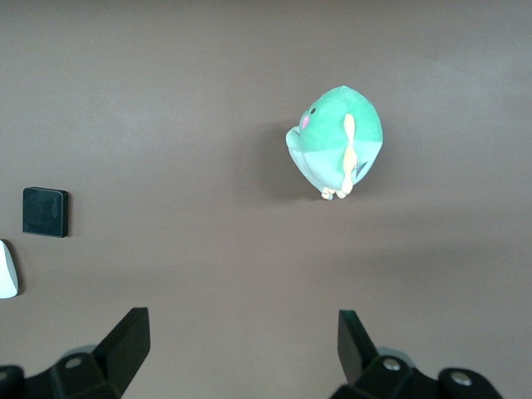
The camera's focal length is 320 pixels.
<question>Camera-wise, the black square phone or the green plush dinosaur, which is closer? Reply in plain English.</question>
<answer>The green plush dinosaur, I think.</answer>
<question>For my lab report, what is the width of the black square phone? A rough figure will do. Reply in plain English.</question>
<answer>Maybe 3 in.</answer>
